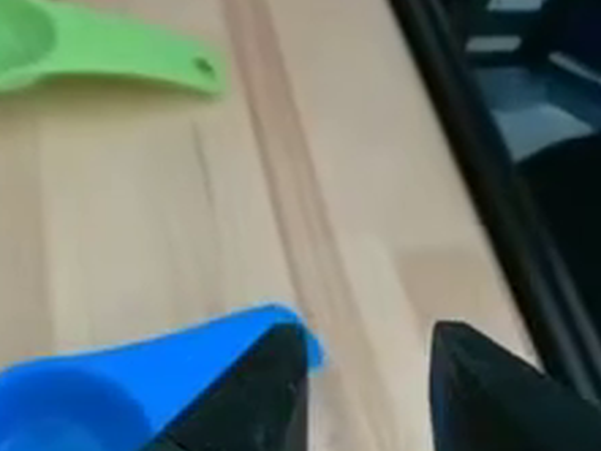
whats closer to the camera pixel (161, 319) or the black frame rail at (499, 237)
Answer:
pixel (161, 319)
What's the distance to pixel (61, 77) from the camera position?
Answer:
39.4 centimetres
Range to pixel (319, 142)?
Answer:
40.8 centimetres
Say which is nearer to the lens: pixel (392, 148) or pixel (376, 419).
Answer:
pixel (376, 419)
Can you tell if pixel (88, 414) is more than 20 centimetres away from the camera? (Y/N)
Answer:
Y
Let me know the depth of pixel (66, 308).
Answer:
33.0 centimetres
